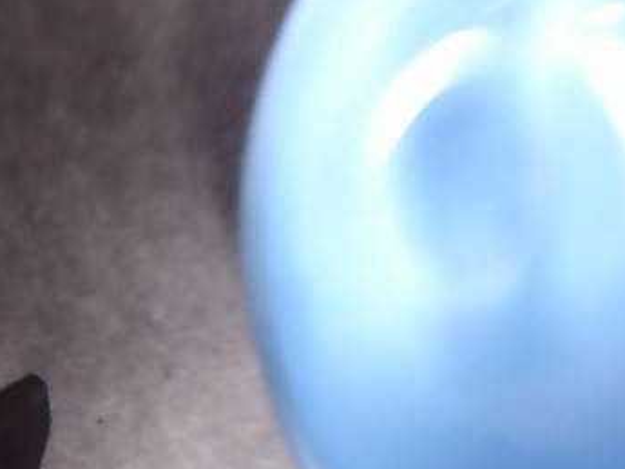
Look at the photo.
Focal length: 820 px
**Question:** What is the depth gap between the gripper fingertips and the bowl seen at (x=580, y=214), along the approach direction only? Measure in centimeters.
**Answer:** 6.6

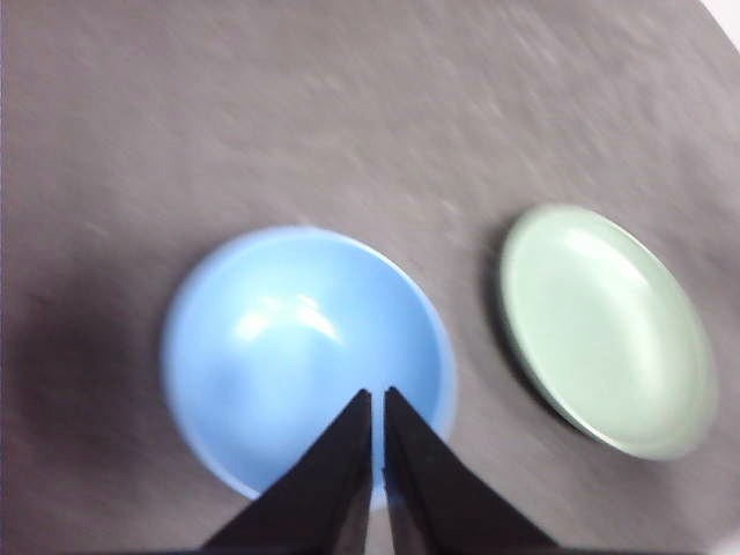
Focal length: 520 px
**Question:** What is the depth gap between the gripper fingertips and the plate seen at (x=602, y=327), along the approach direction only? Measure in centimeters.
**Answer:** 27.5

